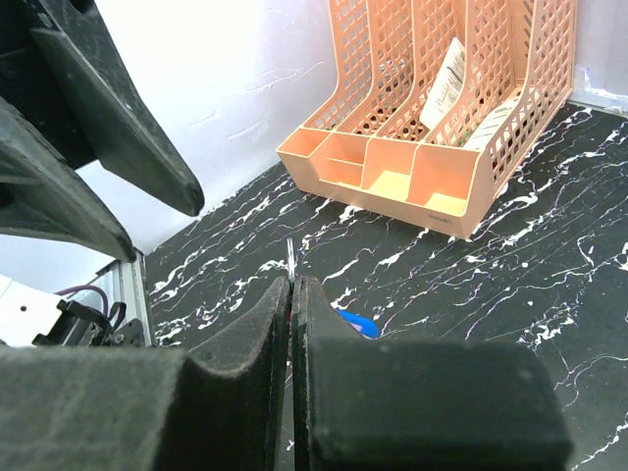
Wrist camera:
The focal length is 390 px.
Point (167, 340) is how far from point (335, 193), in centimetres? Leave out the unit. 34.1
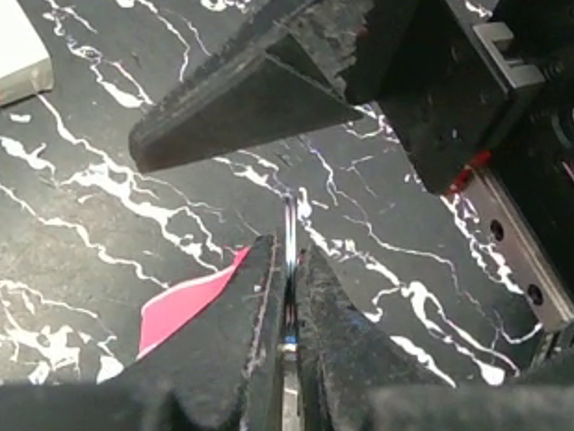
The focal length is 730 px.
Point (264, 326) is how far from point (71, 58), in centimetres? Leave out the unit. 40.6
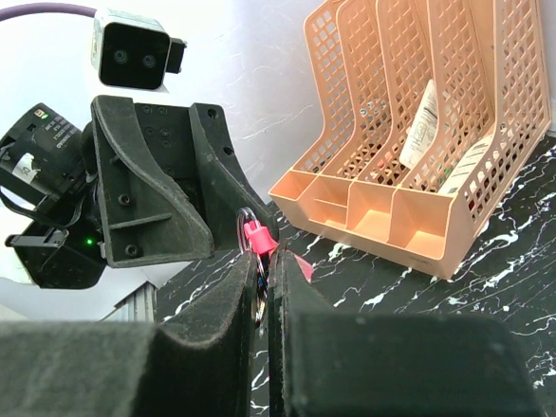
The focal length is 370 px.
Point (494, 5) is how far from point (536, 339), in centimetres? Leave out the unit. 36.1
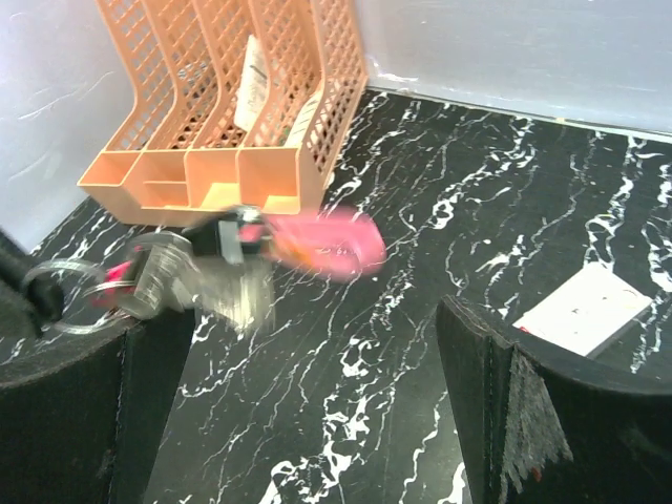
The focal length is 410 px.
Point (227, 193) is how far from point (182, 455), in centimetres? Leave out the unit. 32.4
